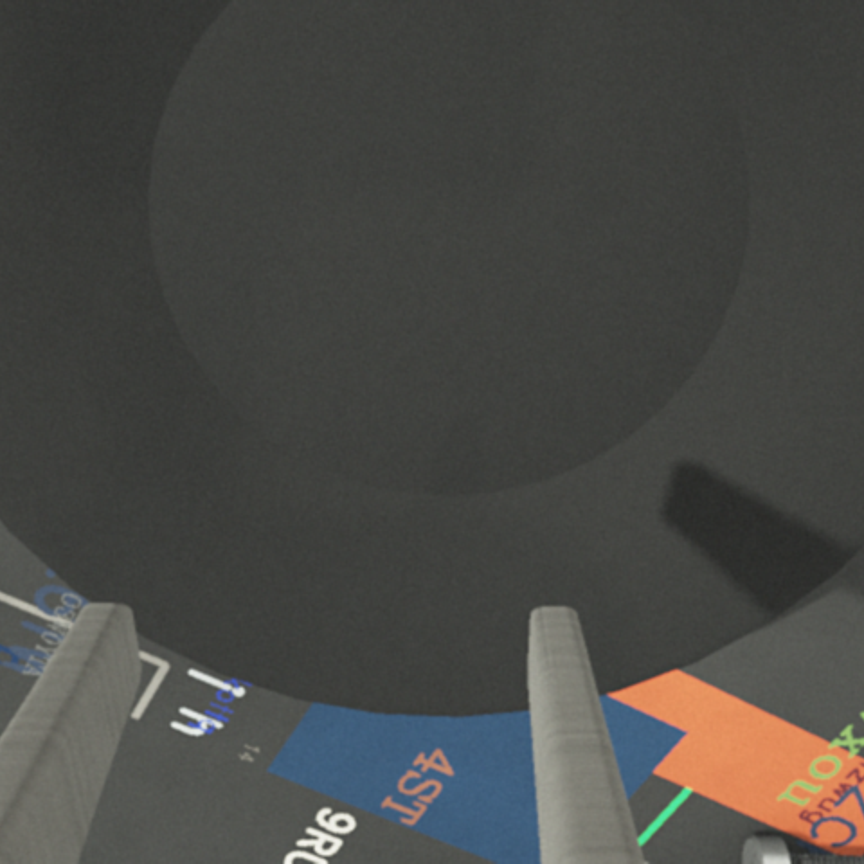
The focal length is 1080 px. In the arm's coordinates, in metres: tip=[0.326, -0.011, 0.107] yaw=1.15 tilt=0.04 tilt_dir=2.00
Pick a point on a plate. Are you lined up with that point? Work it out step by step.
Plate: pixel (443, 306)
Spot straight below the gripper: (374, 312)
Error right in the image ~ 0.013 m
Error up in the image ~ 0.000 m
Image right, in the arm's axes = (cos(yaw), sin(yaw)) = (cos(1.15), sin(1.15)) = (0.408, 0.913)
Image up, in the arm's axes = (-sin(yaw), cos(yaw)) = (-0.913, 0.408)
Move = error right * image right + error up * image up = 0.013 * (0.408, 0.913) + 0.000 * (-0.913, 0.408) = (0.005, 0.012) m
Goal = tip + move = (0.326, -0.011) + (0.005, 0.012) = (0.331, 0.001) m
Length of the move = sqrt(0.005**2 + 0.012**2) = 0.013 m
Lined up (within 0.02 m)? 0.013 < 0.02, so yes
